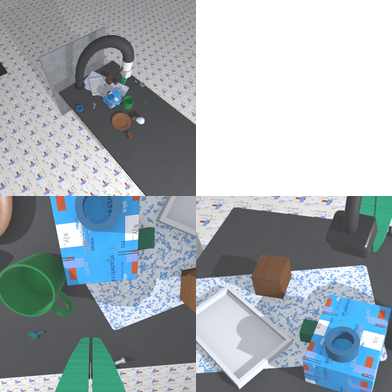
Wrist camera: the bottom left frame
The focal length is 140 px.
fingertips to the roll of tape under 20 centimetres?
yep
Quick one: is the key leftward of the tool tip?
yep
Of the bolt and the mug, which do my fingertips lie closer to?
the mug
